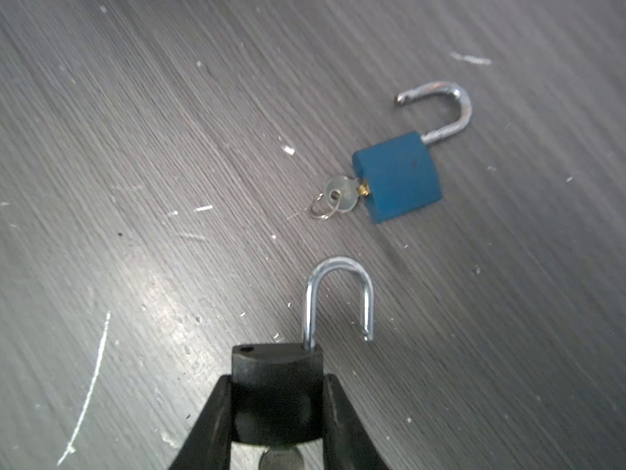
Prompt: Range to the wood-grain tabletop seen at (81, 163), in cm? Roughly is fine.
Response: It's about 14 cm away.

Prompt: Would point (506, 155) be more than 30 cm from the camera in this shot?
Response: no

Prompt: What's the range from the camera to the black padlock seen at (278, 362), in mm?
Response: It's about 81 mm away.

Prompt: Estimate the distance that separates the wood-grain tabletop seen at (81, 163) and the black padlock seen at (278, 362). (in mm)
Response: Roughly 156 mm.

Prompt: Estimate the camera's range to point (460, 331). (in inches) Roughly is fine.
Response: The camera is 6 in from point (460, 331).

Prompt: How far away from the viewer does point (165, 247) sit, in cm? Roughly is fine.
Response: The depth is 14 cm.

